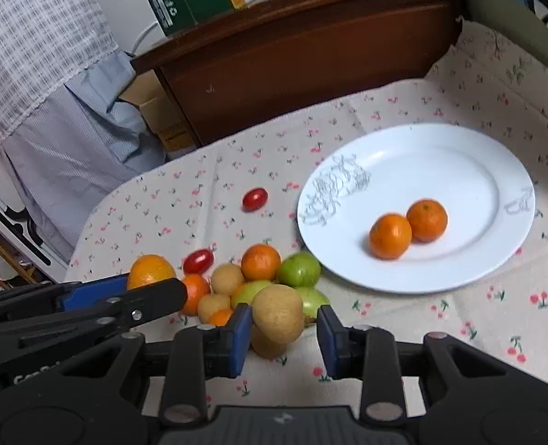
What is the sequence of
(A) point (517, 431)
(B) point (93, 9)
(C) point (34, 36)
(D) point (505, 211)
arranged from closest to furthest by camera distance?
(A) point (517, 431)
(D) point (505, 211)
(C) point (34, 36)
(B) point (93, 9)

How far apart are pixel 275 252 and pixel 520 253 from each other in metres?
0.190

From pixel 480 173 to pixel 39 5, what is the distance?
0.795m

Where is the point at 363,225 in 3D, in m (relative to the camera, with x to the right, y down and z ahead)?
(0.073, 0.002, 0.276)

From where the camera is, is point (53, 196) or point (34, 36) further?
point (53, 196)

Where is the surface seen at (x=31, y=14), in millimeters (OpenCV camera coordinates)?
(-484, -416, 458)

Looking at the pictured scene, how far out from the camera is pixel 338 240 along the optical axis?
0.268 m

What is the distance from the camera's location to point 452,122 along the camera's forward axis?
34.0 cm

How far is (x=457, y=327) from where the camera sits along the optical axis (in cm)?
18.8

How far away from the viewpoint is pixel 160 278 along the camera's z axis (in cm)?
18.5

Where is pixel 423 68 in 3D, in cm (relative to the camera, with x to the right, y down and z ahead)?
(21.0, -21.9, 41.9)

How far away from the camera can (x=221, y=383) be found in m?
0.223

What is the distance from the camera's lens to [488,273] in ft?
0.664

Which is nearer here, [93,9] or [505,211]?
[505,211]

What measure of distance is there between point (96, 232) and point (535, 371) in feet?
1.687

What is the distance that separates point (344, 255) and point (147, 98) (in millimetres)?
639

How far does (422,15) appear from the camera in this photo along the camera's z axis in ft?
1.199

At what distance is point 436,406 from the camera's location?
0.053 meters

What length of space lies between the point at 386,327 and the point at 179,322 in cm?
17.0

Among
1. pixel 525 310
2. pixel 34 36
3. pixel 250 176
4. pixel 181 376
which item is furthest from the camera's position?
pixel 34 36

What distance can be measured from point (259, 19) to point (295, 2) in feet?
0.166

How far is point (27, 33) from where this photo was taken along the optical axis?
1.546ft

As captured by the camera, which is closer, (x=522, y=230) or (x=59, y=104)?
(x=522, y=230)
